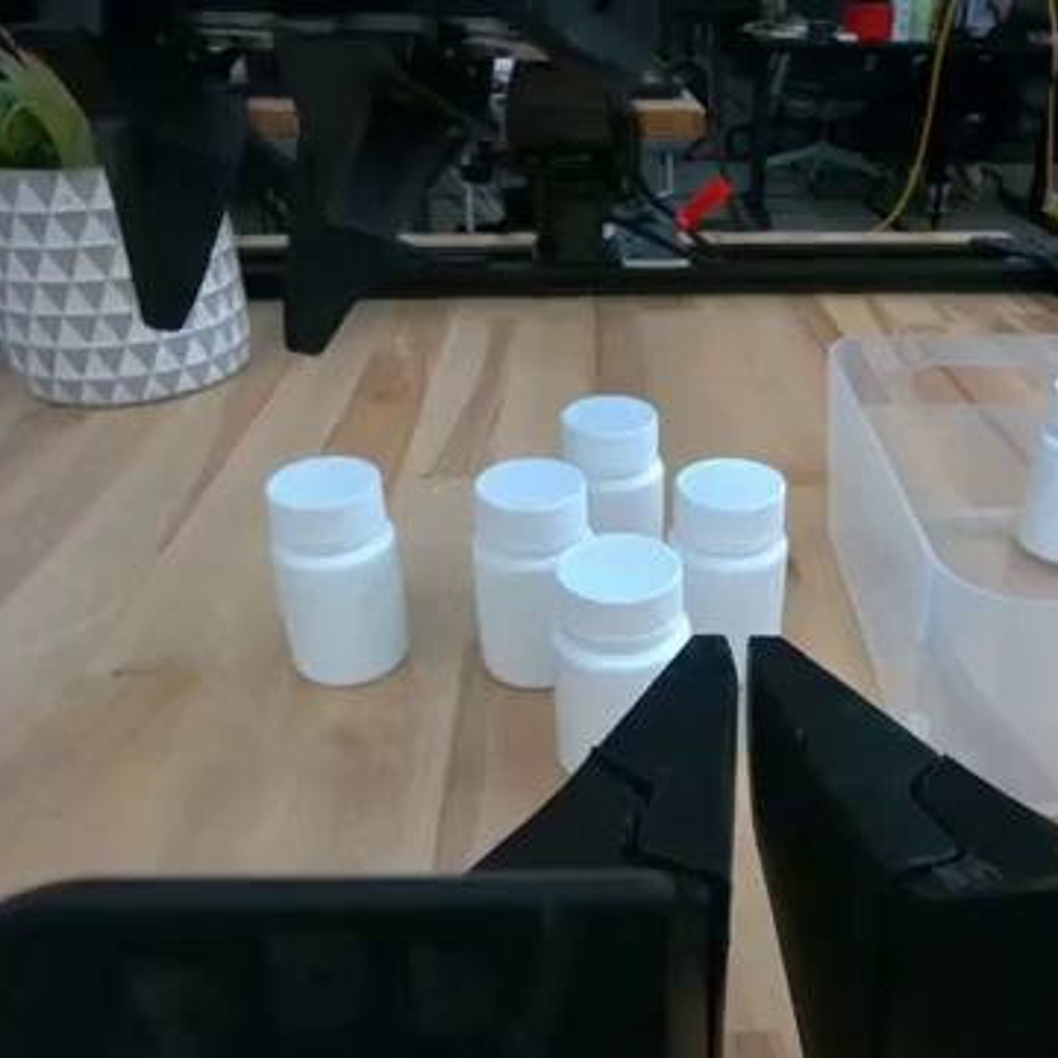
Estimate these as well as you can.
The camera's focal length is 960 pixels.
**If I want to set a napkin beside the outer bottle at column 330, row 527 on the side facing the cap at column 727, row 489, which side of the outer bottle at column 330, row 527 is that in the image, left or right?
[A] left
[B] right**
[B] right

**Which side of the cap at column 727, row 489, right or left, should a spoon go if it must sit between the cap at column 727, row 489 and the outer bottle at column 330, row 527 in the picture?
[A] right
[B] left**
[B] left

